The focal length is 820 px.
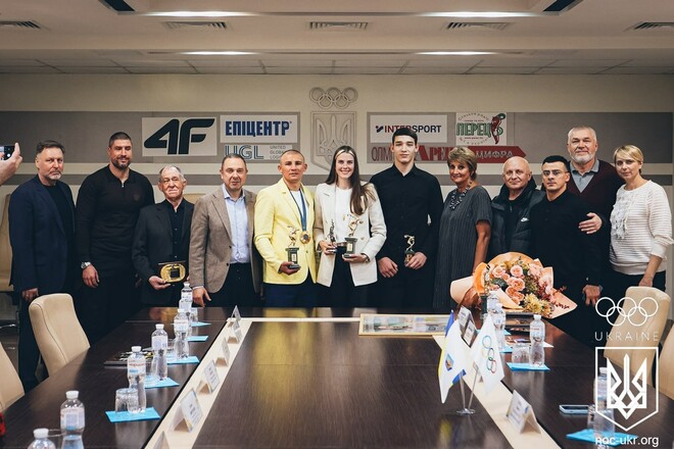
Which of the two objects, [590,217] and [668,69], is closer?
[590,217]

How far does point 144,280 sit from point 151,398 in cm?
316

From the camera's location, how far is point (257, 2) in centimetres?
690

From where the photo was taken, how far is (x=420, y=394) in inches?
114

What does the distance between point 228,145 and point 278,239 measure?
3932mm

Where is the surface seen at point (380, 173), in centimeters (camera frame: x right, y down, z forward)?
(34, -40, 643)

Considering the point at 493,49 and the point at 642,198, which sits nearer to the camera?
the point at 642,198

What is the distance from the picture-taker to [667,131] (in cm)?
954

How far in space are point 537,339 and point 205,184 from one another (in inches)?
262

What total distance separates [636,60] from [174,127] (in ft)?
16.9

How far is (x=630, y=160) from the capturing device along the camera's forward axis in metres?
5.53

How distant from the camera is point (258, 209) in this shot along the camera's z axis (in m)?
5.78

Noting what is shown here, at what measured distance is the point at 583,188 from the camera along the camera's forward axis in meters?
5.96

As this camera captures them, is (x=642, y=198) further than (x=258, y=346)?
Yes

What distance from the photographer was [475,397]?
2.85 m

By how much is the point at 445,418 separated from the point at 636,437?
571mm

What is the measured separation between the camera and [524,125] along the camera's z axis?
9539 mm

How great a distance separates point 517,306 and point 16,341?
5948 millimetres

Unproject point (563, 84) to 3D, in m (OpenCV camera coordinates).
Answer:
(2.64, -1.64, 9.54)

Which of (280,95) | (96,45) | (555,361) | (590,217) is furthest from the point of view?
(280,95)

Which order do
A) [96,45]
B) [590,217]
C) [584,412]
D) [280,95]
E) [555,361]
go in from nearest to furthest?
1. [584,412]
2. [555,361]
3. [590,217]
4. [96,45]
5. [280,95]

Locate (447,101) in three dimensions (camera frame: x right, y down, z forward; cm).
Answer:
(129, -143, 950)

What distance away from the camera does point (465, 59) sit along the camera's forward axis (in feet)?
28.0
